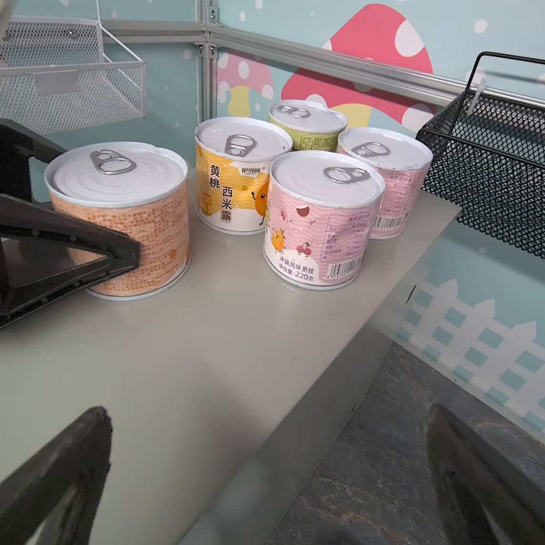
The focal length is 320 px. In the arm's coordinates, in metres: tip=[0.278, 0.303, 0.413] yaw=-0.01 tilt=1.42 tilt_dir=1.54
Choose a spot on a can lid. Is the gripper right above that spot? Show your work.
Can lid: pixel (323, 178)
Where the gripper would land: (248, 502)
Gap right in the image ≈ 0.040 m
Gap up in the image ≈ 0.148 m
Image right, in the arm's axes = (cos(yaw), sin(yaw)) = (cos(-0.01), sin(-0.01)) = (1.000, -0.010)
Image up, in the arm's axes = (-sin(yaw), cos(yaw)) = (0.010, 1.000)
Move = gap right × image right + gap up × image up = 0.040 × (1.000, -0.010) + 0.148 × (0.010, 1.000) = (0.041, 0.148) m
Goal = tip + move = (0.278, 0.303) + (0.041, 0.148) = (0.319, 0.451) m
Length of the move = √(0.041² + 0.148²) = 0.154 m
Lined up (within 0.02 m)? 0.154 ≥ 0.02, so no
